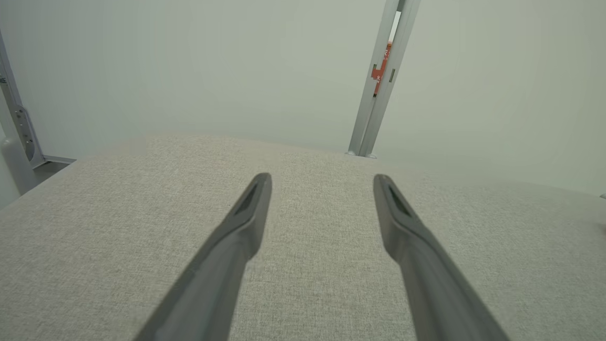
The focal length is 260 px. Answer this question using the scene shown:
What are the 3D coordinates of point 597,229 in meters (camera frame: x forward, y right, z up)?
(0.374, 0.481, -0.098)

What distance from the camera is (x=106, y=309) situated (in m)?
0.189

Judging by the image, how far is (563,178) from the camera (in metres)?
0.831

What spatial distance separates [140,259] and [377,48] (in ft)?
2.205

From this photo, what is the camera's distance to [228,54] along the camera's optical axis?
0.670 meters

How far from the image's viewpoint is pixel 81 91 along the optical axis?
2.380 ft

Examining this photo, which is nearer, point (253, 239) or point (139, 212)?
point (253, 239)

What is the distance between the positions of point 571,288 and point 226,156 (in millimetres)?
464

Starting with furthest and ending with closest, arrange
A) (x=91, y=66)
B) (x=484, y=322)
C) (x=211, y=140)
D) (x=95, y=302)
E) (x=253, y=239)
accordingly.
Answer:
(x=91, y=66), (x=211, y=140), (x=95, y=302), (x=253, y=239), (x=484, y=322)

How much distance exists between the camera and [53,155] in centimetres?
83.3

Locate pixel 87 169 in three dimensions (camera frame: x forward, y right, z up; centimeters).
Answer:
(34.0, -28.4, 0.1)

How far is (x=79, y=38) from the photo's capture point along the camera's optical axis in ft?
2.151

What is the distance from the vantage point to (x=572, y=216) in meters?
0.399

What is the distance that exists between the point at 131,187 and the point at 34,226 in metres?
0.091

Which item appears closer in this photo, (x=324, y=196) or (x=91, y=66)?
(x=324, y=196)

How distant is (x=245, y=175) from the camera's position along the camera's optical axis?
356 millimetres

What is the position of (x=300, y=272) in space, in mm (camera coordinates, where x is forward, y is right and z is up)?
(234, -2, -93)

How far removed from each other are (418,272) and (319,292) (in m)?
0.173

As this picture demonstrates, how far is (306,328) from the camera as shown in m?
0.195

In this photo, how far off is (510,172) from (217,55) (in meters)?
0.987

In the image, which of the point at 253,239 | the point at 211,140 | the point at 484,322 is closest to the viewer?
the point at 484,322

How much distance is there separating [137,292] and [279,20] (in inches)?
25.06

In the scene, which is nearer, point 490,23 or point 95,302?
point 95,302
